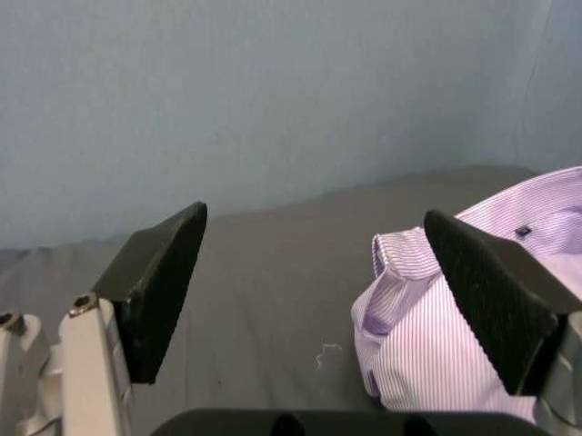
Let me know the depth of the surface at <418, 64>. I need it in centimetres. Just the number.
55.5
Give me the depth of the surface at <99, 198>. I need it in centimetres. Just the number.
48.6
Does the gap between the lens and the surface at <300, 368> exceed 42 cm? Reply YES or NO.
NO
